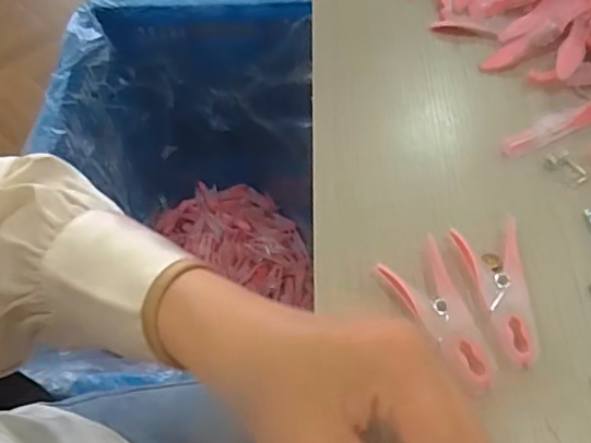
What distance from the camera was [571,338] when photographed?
30.7 centimetres

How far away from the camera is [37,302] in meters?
0.32

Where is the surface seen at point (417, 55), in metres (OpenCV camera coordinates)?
(0.091, -0.124, 0.464)

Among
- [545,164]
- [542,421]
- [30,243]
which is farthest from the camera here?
[545,164]

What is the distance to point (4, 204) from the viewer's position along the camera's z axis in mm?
324

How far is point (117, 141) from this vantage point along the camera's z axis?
1.06 metres

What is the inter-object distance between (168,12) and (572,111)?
0.79 meters

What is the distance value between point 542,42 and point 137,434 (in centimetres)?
40.2

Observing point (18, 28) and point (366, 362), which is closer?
point (366, 362)

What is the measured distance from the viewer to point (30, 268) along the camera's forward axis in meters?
0.32

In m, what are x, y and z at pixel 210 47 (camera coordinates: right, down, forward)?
(-0.143, -0.293, 1.053)

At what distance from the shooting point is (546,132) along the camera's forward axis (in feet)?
1.24

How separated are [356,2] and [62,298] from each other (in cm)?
33.1

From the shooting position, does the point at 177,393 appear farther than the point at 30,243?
Yes

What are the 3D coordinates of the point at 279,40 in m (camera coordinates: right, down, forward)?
(-0.027, -0.300, 1.036)

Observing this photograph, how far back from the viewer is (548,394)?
290 mm

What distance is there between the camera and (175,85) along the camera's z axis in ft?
3.61

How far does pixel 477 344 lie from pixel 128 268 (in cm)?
17.0

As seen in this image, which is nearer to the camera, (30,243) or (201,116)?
(30,243)

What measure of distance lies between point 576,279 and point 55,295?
0.27 m

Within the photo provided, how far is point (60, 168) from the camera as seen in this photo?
37.2 cm

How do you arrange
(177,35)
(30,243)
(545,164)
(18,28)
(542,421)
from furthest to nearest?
(18,28) → (177,35) → (545,164) → (30,243) → (542,421)

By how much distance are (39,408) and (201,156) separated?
713mm
